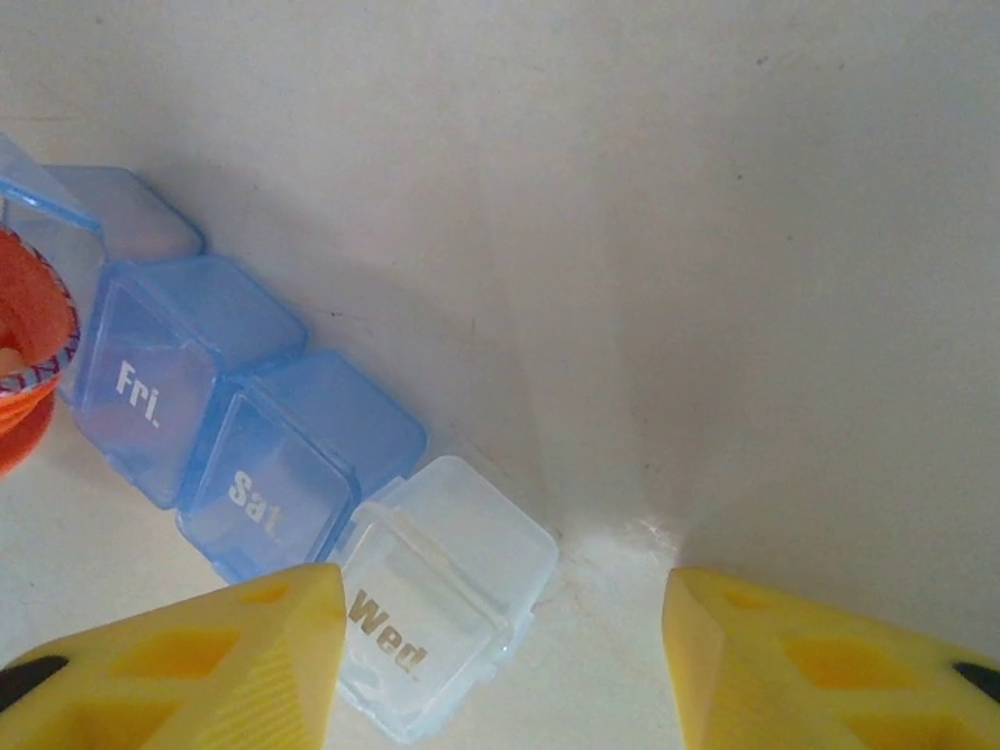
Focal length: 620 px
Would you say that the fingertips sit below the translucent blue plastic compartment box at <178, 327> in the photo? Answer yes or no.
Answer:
Yes
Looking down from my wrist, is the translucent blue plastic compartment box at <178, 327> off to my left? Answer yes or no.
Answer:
Yes
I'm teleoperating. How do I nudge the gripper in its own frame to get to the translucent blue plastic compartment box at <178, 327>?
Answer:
51 millimeters to the left, 36 millimeters up, 19 millimeters forward
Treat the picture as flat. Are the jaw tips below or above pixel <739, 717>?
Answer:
Above
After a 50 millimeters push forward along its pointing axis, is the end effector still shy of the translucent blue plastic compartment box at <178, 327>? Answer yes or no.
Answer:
No
